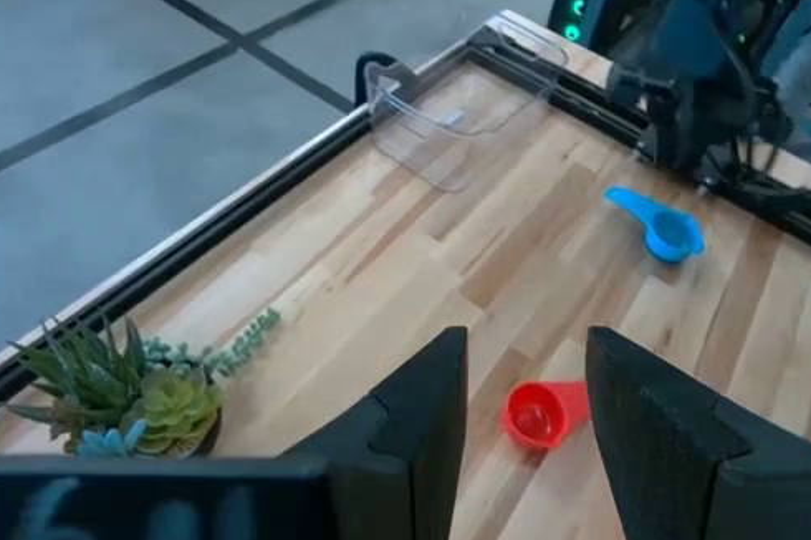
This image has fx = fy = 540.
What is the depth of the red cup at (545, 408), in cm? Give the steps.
Actual span ≈ 6.1 cm
Opposite edges: (545, 383), (545, 449)
Span in the image = 449 - 383 = 66 px
Depth = focal length · actual span / span in the image = 540 · 6.1 / 66 = 49.9 cm
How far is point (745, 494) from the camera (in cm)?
5.4
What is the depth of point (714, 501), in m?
0.060
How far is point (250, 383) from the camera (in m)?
0.497
